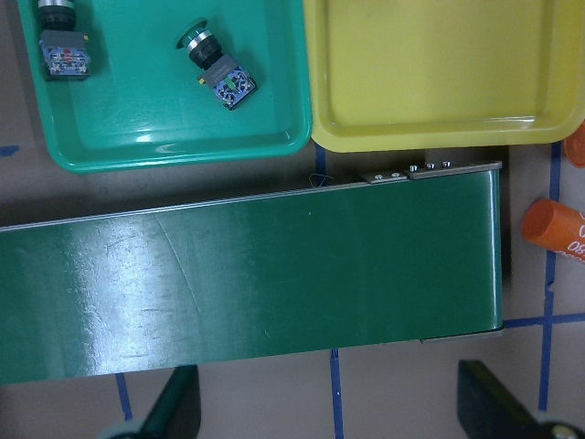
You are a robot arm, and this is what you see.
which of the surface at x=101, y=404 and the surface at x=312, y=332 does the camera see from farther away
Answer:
That would be the surface at x=101, y=404.
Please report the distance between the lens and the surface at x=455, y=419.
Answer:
The depth is 49.9 cm.
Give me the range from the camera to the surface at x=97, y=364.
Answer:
Roughly 40.2 cm from the viewpoint.
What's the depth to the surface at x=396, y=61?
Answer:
Depth: 40.5 cm.
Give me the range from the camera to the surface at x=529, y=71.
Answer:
40.7 cm from the camera.
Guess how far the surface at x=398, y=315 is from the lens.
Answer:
The camera is 39.2 cm from the surface at x=398, y=315.
